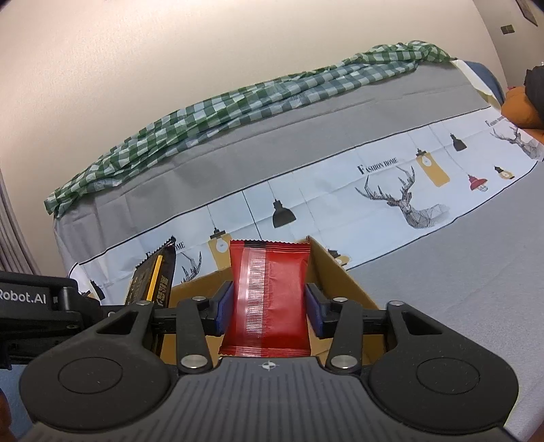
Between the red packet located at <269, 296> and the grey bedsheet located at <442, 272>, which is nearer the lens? the red packet
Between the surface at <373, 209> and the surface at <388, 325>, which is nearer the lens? the surface at <388, 325>
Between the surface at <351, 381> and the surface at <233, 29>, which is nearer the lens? the surface at <351, 381>
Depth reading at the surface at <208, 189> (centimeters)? 63.3 centimeters
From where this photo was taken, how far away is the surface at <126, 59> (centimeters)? 66.6 centimeters
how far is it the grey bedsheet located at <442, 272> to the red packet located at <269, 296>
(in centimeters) 36.8 centimeters
